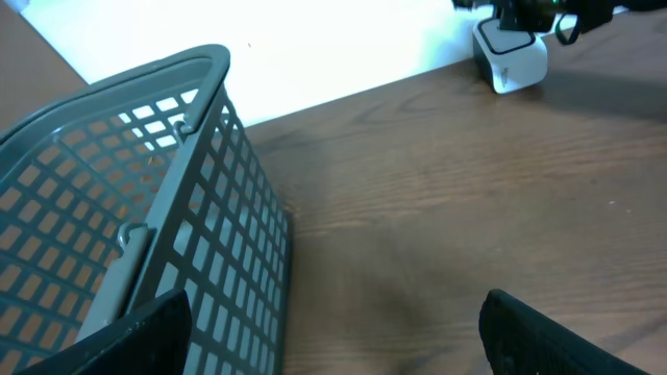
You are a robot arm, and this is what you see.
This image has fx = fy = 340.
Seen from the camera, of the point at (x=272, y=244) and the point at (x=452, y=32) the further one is the point at (x=452, y=32).
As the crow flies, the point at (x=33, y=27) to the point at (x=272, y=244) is 581 mm.
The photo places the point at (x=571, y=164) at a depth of 445 mm.
